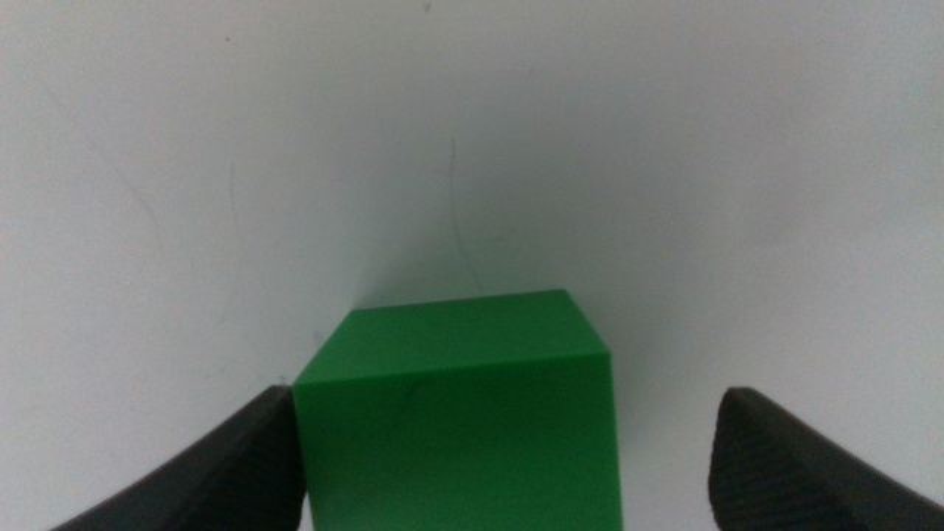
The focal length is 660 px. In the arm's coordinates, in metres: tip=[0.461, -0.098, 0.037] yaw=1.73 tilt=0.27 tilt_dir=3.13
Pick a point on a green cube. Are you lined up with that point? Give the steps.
Green cube: pixel (459, 409)
Going straight down, the gripper lands at: (503, 448)
Error right in the picture ≈ -0.008 m
Error up in the picture ≈ 0.012 m
Picture right, in the arm's axes = (cos(yaw), sin(yaw)) = (cos(1.73), sin(1.73)) = (-0.159, 0.987)
Picture up, in the arm's axes = (-sin(yaw), cos(yaw)) = (-0.987, -0.159)
Move = error right × picture right + error up × picture up = -0.008 × (-0.159, 0.987) + 0.012 × (-0.987, -0.159) = (-0.011, -0.010) m
Target = tip + move = (0.461, -0.098) + (-0.011, -0.010) = (0.450, -0.108) m
Length of the move = √((-0.011)² + (-0.010)²) = 0.015 m
Lined up (within 0.02 m)? 0.015 < 0.02, so yes
